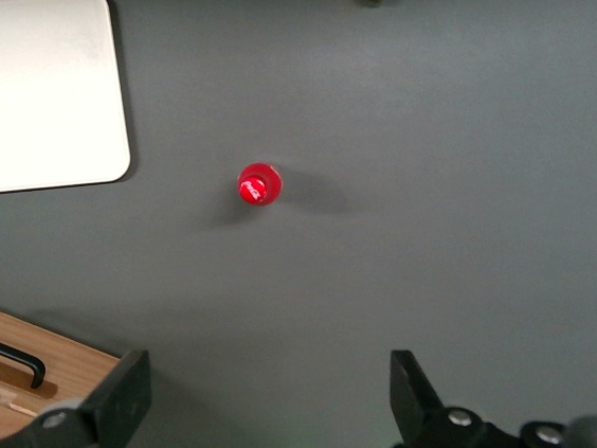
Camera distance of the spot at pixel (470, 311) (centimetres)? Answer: about 63.6 centimetres
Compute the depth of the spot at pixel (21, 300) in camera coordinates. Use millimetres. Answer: about 611 millimetres
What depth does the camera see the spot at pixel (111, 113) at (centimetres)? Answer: about 56.9 centimetres
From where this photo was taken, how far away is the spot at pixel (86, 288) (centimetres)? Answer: about 61.1 centimetres
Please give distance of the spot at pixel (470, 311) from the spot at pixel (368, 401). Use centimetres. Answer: about 21.4 centimetres
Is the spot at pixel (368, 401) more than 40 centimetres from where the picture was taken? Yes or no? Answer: yes
